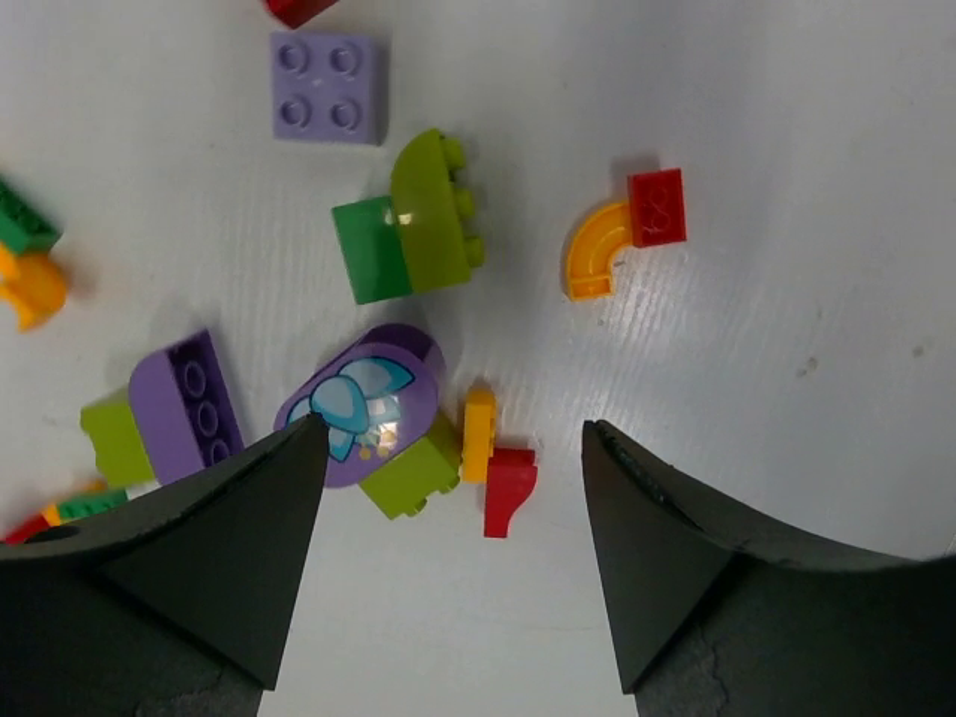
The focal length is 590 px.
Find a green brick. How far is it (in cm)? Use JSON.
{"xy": [369, 239], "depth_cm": 18.4}
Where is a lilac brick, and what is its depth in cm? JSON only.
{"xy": [323, 73], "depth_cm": 18.1}
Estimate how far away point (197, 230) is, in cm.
21.6
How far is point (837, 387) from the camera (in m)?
0.222
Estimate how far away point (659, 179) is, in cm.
18.9
